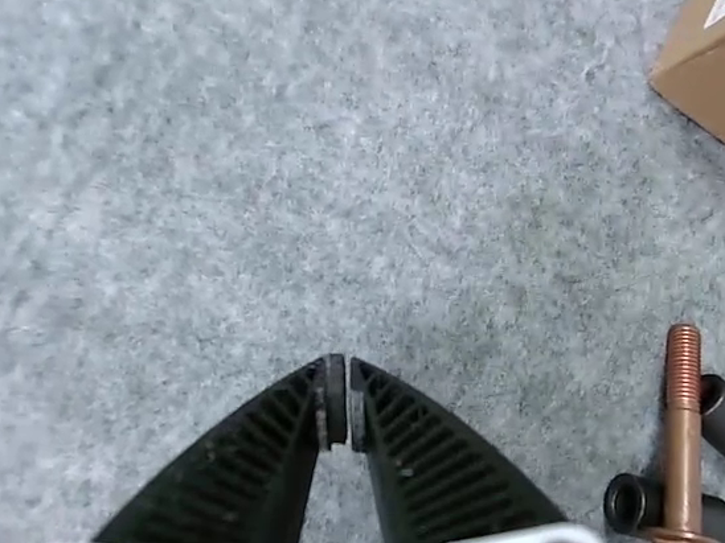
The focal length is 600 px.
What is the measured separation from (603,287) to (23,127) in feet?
0.57

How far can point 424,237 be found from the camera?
181mm

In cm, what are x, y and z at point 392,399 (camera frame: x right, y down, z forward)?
(0.6, 2.6, 12.0)

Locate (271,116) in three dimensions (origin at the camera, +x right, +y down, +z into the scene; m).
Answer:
(-0.027, -0.045, 0.177)

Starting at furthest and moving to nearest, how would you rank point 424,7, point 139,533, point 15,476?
point 424,7 → point 15,476 → point 139,533

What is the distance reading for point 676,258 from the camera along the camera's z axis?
0.19 metres

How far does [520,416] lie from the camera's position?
180 millimetres

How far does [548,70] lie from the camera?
0.632 ft

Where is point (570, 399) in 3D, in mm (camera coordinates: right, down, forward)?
(64, 39, 183)

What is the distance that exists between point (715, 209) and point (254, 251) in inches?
5.92

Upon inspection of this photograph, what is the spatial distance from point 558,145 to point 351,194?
6.9cm

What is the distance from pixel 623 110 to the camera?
7.70 inches

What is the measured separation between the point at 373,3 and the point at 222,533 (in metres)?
0.16

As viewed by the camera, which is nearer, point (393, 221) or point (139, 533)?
point (139, 533)

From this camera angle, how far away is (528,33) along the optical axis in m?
0.19

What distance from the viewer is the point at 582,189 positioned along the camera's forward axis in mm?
191

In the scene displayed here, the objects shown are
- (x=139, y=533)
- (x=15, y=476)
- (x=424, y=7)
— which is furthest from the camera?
(x=424, y=7)

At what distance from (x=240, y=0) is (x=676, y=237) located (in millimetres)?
155

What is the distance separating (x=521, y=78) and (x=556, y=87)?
12mm

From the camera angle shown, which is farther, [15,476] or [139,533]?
[15,476]

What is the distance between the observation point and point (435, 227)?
182 millimetres

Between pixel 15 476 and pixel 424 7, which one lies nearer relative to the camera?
pixel 15 476

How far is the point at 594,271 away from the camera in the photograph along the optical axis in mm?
189
